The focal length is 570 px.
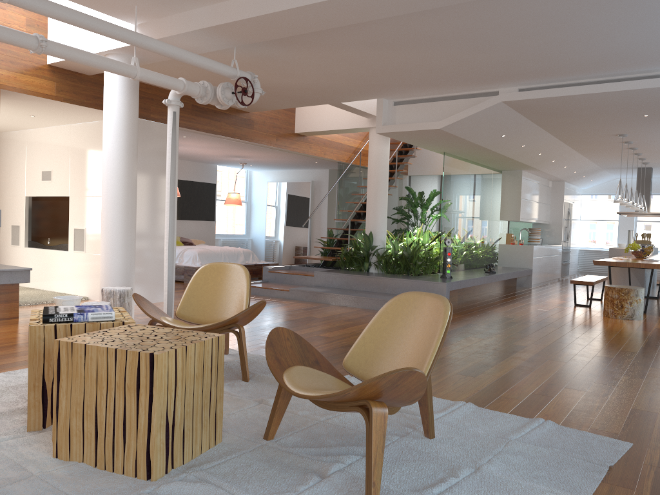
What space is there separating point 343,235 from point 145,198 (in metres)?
4.01

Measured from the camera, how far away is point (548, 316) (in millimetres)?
7293

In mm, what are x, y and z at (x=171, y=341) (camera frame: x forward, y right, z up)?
(2496, -694, -412)

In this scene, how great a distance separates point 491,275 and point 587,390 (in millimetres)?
5135

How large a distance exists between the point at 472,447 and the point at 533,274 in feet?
29.3

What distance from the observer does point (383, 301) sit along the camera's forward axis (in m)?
7.22

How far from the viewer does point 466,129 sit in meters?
7.18

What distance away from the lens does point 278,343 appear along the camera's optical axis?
275cm

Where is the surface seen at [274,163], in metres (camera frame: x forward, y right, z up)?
(12.17, -1.17, 1.79)

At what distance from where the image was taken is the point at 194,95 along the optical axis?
206 inches

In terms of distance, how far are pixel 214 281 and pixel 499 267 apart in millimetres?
7942

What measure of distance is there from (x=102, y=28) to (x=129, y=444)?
306 centimetres

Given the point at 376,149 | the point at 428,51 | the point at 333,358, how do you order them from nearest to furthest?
the point at 333,358, the point at 428,51, the point at 376,149

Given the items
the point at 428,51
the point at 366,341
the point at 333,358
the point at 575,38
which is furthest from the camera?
the point at 428,51

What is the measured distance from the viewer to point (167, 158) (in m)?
5.28

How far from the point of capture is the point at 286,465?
8.12 feet

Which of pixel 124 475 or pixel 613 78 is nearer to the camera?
pixel 124 475

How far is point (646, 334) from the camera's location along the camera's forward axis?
6150mm

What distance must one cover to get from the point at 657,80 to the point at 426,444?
186 inches

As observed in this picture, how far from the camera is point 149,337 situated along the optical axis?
257 centimetres

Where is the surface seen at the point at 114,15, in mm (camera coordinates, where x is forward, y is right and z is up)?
(4919, -1856, 2000)

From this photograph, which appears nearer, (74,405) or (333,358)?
(74,405)

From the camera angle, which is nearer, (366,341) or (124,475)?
(124,475)
